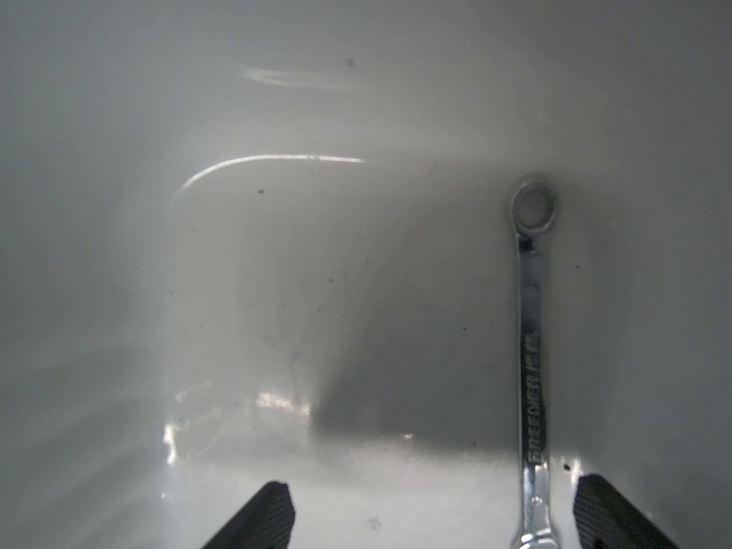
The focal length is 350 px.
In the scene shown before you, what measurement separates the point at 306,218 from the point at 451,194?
0.131 ft

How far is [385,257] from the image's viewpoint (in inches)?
3.96

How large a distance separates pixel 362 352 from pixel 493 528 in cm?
7.3

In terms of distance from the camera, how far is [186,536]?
0.12 meters

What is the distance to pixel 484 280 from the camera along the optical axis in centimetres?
10.0

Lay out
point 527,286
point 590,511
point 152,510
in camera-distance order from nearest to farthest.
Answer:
point 590,511
point 527,286
point 152,510

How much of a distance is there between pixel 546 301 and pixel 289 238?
3.00 inches

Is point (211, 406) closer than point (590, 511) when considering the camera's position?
No

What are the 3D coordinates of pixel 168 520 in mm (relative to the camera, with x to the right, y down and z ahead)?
(-62, 74, 122)

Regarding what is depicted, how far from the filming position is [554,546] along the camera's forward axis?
0.11m

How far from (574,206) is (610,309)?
32 millimetres

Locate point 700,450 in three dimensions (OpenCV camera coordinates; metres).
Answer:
(0.111, 0.054, 0.098)

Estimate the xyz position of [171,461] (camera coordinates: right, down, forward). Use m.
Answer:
(-0.060, 0.056, 0.121)

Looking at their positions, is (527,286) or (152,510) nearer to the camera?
(527,286)

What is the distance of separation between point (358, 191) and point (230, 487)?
98 mm

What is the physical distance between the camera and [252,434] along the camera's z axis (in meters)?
0.12

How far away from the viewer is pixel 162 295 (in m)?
0.11

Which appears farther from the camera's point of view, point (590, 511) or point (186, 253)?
point (186, 253)

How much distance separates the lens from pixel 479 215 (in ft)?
0.32

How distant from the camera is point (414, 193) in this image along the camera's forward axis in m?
0.10

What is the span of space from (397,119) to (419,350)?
0.200 ft

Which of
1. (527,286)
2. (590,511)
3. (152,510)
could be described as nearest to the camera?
(590,511)

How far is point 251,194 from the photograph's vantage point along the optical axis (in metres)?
0.10
